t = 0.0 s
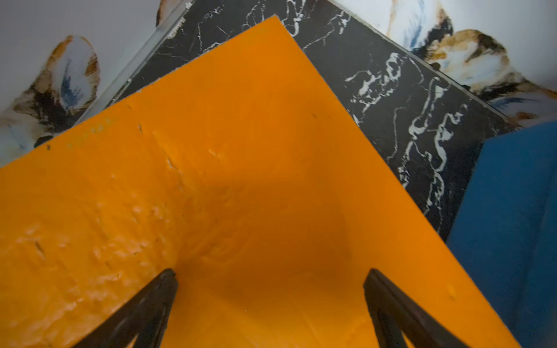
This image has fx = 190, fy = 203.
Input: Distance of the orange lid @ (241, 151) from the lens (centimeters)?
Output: 11.3
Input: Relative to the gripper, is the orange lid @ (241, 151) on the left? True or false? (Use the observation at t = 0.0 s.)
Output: true
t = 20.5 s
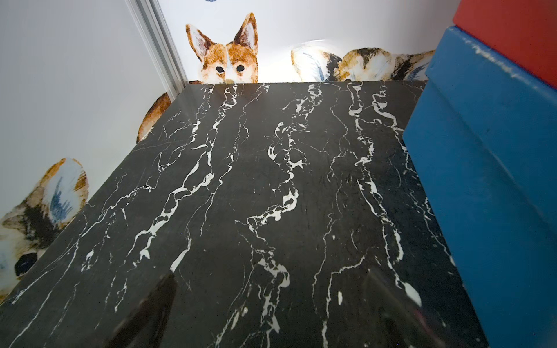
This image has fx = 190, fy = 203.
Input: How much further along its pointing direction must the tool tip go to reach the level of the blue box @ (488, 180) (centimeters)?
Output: 5.2
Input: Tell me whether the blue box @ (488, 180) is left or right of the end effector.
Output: right
